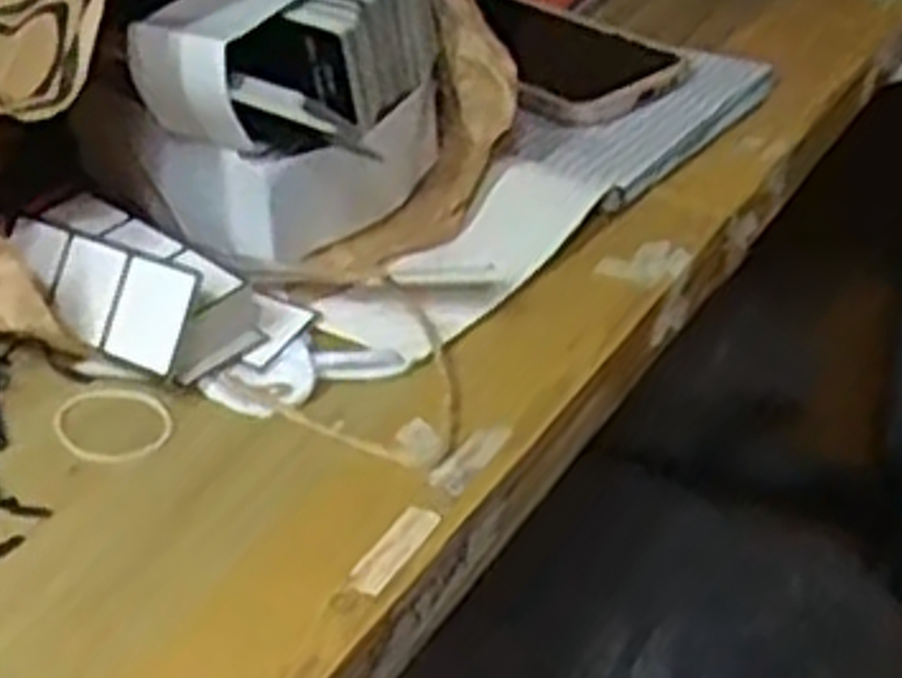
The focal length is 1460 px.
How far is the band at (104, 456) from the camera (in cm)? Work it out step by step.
Edges: (52, 425), (174, 425)
Real size ≈ 4.0 cm
Size in pixels = 174 - 52 = 122 px
Depth = focal length × real size / size in pixels = 1460 × 4.0 / 122 = 47.9 cm
